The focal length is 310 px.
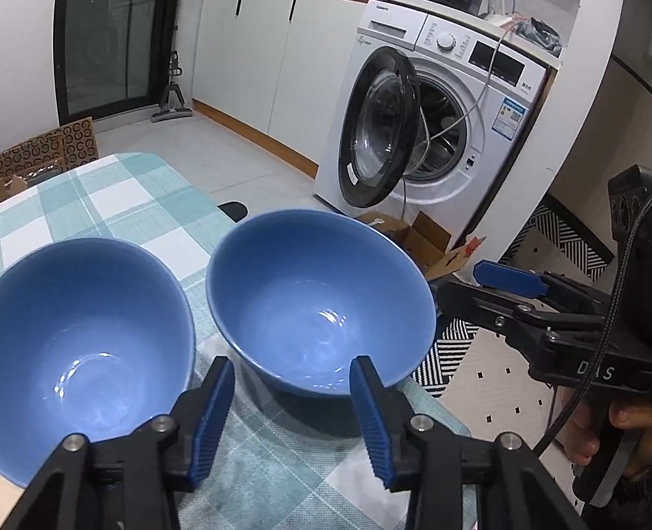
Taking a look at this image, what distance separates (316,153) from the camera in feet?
4.34

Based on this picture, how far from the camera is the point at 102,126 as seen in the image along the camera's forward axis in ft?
4.39

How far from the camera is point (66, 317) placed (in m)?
0.17

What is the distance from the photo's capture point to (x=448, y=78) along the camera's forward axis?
746mm

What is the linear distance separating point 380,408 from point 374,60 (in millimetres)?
939

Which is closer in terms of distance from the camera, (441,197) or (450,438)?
(450,438)

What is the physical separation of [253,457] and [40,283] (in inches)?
8.18

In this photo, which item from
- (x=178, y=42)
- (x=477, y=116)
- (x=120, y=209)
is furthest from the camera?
(x=178, y=42)

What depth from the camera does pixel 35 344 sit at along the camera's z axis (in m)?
0.15

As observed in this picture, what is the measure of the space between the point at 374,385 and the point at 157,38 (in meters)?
2.04

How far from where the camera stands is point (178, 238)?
0.33 m

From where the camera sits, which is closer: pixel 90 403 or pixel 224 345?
pixel 90 403

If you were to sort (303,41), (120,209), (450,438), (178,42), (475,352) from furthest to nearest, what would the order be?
(178,42) > (303,41) > (475,352) > (120,209) > (450,438)

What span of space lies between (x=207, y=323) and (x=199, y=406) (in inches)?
7.66

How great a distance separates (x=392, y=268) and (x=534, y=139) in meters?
0.79

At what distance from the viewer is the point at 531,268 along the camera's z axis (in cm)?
128.6

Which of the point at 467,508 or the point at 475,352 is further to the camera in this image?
the point at 475,352

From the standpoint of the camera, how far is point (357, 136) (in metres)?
0.98

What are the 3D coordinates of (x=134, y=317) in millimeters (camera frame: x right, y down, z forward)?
(-138, 37, 192)

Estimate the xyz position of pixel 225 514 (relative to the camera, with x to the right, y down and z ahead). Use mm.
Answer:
(-65, 172, 154)

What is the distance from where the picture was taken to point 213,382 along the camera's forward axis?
0.09 meters

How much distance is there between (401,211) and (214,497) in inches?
40.14

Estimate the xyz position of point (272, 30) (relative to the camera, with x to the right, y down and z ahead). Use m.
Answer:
(-0.209, -1.096, 1.122)
